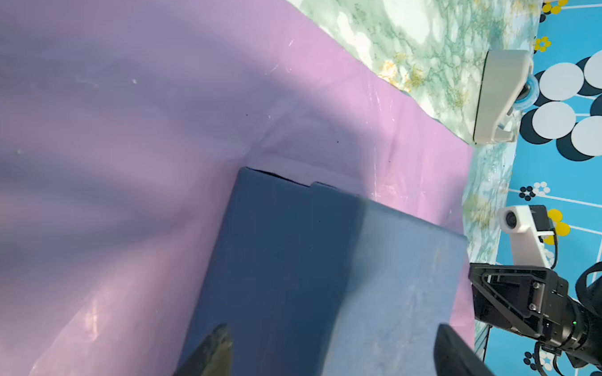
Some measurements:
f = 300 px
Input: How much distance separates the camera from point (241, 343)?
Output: approximately 12.2 centimetres
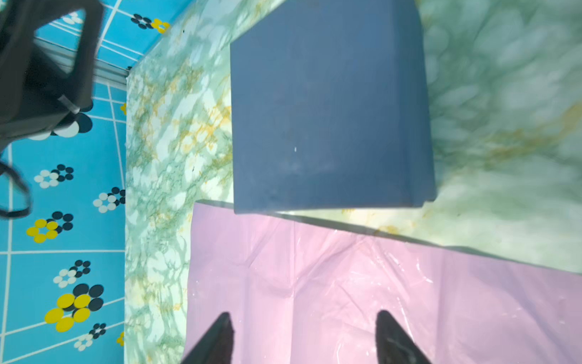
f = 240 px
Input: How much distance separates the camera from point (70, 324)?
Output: approximately 56.1 centimetres
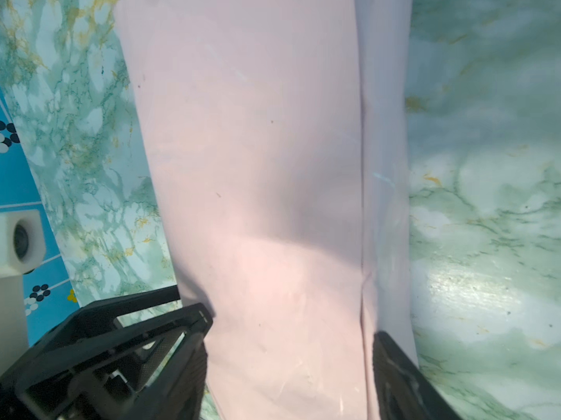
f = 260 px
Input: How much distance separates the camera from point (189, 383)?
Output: approximately 8.4 centimetres
